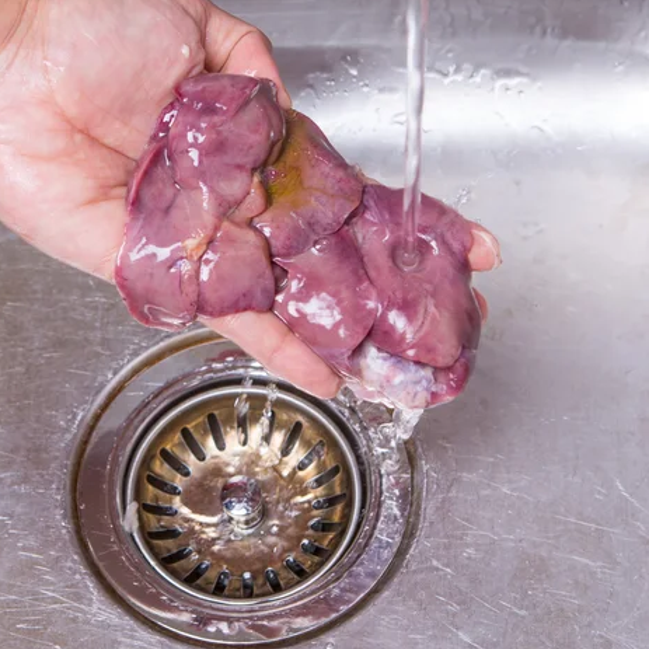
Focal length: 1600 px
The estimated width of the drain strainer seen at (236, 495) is 110 millimeters.
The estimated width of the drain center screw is 13 millimeters.
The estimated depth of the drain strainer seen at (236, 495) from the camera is 520 millimeters.
